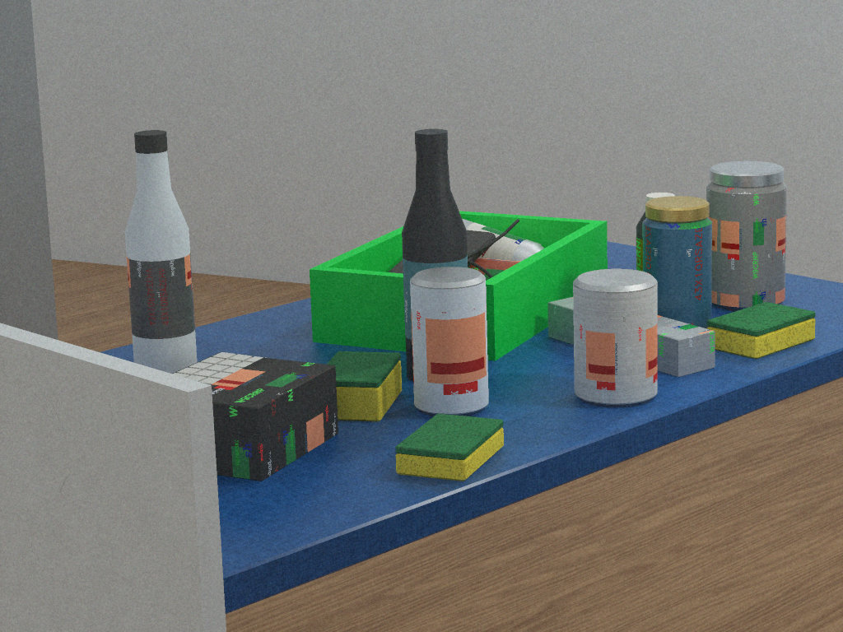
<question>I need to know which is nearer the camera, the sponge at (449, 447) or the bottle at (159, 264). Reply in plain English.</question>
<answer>Looking at the sponge at (449, 447) and the bottle at (159, 264), what sits nearer the lens is the sponge.</answer>
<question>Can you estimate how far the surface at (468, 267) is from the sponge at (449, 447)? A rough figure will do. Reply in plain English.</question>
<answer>The sponge at (449, 447) and the surface at (468, 267) are 0.5 metres apart.</answer>
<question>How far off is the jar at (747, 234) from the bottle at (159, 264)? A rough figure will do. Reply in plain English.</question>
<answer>The actual distance between the bottle at (159, 264) and the jar at (747, 234) is close to 0.6 metres.</answer>
